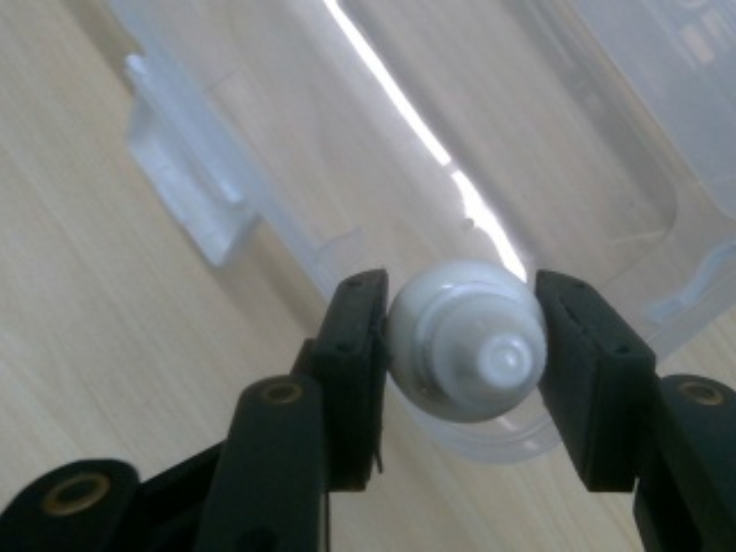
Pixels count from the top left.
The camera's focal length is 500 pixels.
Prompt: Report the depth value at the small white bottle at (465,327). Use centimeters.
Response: 7.9 cm

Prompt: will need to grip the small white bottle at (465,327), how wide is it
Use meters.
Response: 0.027 m

